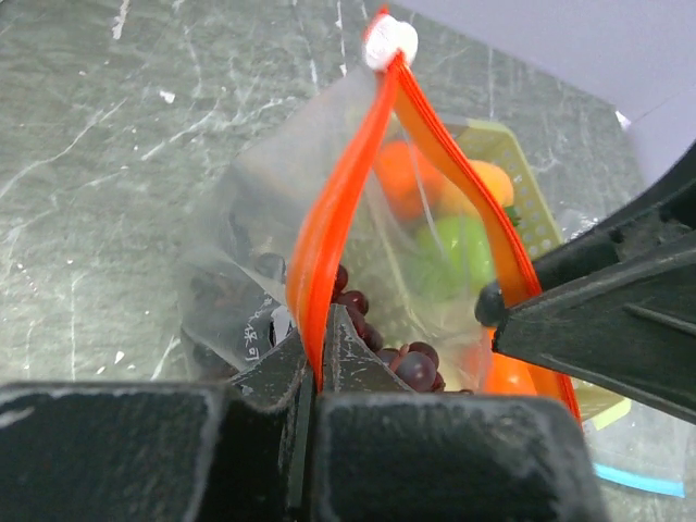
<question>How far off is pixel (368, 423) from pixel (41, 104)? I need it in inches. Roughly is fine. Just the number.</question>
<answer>15</answer>
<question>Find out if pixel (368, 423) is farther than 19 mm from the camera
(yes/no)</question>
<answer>yes</answer>
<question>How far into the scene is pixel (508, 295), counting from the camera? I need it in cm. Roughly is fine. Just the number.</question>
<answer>15</answer>
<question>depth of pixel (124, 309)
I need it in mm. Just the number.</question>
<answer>285</answer>
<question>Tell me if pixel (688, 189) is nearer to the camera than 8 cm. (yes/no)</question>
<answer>no</answer>
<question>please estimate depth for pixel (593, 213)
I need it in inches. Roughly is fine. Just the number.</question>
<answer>25</answer>
